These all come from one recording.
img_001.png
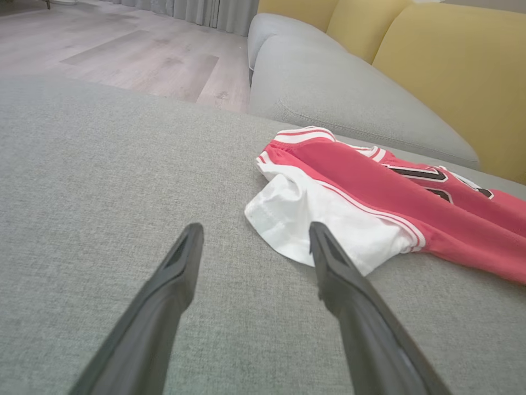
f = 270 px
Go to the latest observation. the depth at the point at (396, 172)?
Around 238 millimeters.

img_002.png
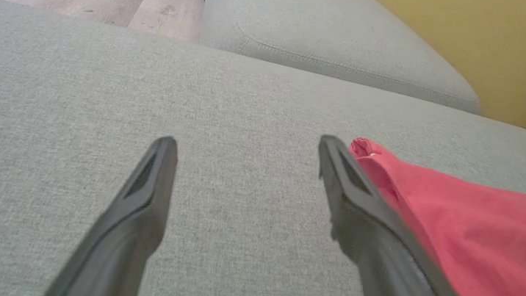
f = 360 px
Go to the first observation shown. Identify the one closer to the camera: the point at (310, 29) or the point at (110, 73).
Going with the point at (110, 73).

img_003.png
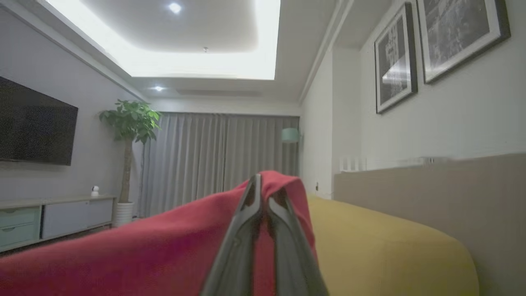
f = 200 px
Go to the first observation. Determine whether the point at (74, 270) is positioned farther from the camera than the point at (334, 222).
No.

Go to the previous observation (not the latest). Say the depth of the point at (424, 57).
753 millimeters or so.

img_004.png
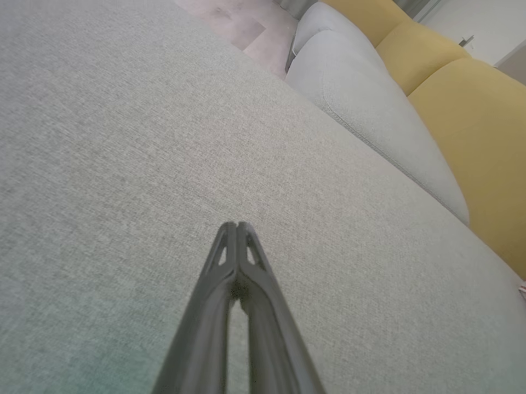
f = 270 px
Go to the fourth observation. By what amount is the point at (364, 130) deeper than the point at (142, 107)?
443 millimeters farther.

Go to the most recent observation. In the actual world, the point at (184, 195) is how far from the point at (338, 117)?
Looks like 526 millimeters.

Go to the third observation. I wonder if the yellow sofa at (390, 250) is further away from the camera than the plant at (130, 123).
No.

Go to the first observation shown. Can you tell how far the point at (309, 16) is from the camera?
Estimated at 2417 millimeters.

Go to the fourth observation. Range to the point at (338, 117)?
Close to 608 millimeters.

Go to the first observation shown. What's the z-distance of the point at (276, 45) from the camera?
It's 1158 millimeters away.

